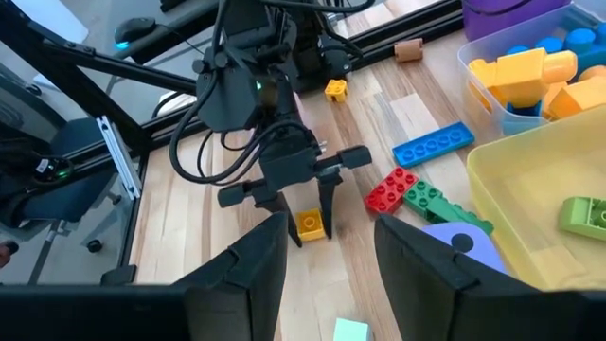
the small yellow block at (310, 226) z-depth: 374 millimeters
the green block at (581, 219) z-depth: 287 millimeters
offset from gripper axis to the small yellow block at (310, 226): 4 millimeters left / 138 millimeters down
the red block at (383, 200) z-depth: 367 millimeters
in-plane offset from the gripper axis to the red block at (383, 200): 84 millimeters right / 105 millimeters down
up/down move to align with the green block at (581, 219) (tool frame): 87 millimeters down
